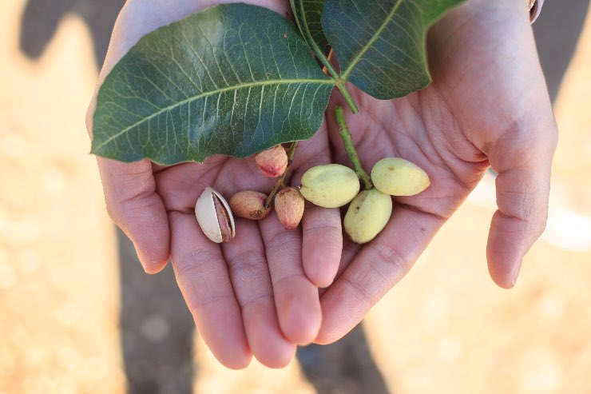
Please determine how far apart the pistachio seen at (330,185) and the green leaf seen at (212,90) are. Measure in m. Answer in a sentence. Measured in 3D, the distance from the pistachio seen at (330,185) to the green leaf seen at (212,90) is 0.055m.
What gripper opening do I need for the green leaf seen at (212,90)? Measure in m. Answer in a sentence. To grasp the green leaf seen at (212,90), the gripper must open about 0.051m.
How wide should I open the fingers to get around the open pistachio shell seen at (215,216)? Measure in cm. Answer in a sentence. In reality, the open pistachio shell seen at (215,216) is 1.3cm wide.
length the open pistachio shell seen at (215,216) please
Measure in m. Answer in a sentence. The maximum extent of the open pistachio shell seen at (215,216) is roughly 0.020m.
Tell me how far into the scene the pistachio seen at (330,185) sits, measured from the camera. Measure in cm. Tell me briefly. The pistachio seen at (330,185) is at a depth of 31.3cm.
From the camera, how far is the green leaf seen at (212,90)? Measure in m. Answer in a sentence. The distance between the lens and the green leaf seen at (212,90) is 0.301m.
